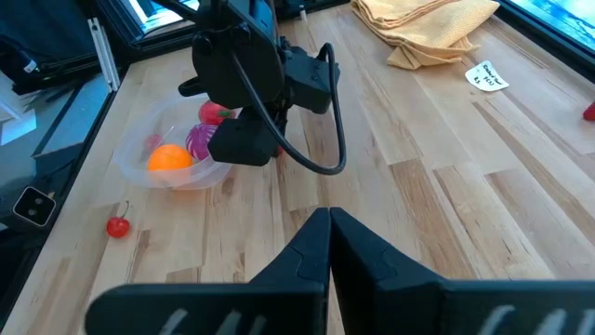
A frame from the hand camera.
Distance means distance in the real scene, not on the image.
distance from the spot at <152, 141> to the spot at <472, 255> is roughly 44.7 centimeters
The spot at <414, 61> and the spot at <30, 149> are 67.5 centimeters apart.
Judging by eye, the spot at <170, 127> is 49.4 centimeters from the camera.
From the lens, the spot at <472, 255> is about 27.3 centimeters away.
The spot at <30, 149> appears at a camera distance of 53.4 centimeters.
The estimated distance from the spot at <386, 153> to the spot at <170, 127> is 34.5 centimeters.
